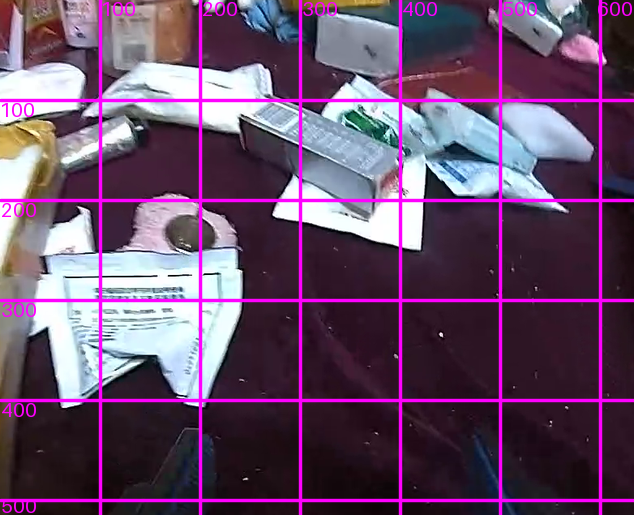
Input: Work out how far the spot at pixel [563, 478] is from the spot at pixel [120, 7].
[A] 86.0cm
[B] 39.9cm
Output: [B]
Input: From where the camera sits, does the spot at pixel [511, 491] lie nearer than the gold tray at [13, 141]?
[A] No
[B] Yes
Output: [B]
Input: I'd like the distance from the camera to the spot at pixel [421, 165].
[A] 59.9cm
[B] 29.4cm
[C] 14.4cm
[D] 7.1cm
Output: [B]
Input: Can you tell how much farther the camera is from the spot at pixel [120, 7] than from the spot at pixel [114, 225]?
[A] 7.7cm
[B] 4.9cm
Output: [A]
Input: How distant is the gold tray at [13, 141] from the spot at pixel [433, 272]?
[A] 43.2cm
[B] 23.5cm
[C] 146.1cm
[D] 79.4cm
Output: [B]
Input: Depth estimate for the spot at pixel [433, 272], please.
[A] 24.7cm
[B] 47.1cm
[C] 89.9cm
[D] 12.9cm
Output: [A]
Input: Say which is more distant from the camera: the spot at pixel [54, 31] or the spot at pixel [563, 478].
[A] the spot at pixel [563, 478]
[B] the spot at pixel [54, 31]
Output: [B]
